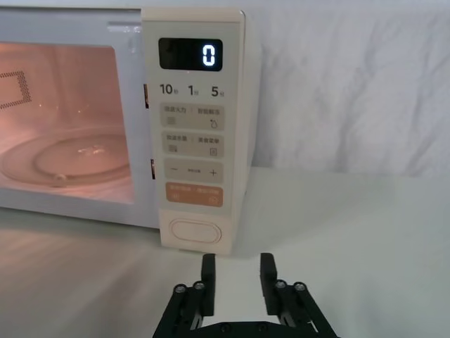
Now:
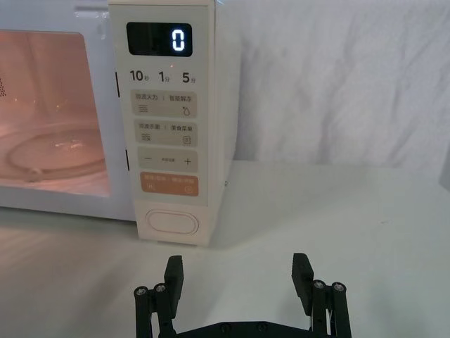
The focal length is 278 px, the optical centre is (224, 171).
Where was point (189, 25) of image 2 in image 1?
[220, 41]
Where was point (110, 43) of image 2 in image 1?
[142, 57]
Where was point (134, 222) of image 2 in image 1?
[157, 230]
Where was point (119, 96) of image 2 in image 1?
[147, 108]
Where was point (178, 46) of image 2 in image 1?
[209, 60]
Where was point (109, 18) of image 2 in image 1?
[140, 33]
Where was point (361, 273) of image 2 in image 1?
[384, 287]
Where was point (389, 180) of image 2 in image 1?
[409, 190]
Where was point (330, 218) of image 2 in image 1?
[351, 229]
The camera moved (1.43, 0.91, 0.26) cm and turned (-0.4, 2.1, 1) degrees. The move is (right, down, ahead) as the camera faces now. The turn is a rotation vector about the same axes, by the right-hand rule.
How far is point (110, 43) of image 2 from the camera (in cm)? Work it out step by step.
In image 1: (142, 57)
Lens distortion: small
Without the rotation = (142, 57) rotated by (0.4, -2.1, -1) degrees = (129, 55)
Parallax in x = 129 − 110 = 19 px
Pixels from centre = 129 − 224 = -95 px
Depth = (focal length × move right − pixels from centre × move ahead) ÷ parallax = (278 × 1.43 − (-95) × 0.26) ÷ 19 = (397.54 − (-24.7)) ÷ 19 = 422.24 ÷ 19 = 22.2 cm
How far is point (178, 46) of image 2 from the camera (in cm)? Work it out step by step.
In image 1: (209, 60)
Lens distortion: small
Without the rotation = (209, 60) rotated by (0.4, -2.1, -1) degrees = (197, 58)
Parallax in x = 197 − 178 = 19 px
Pixels from centre = 197 − 224 = -27 px
Depth = (focal length × move right − pixels from centre × move ahead) ÷ parallax = (278 × 1.43 − (-27) × 0.26) ÷ 19 = (397.54 − (-7.02)) ÷ 19 = 404.56 ÷ 19 = 21.3 cm
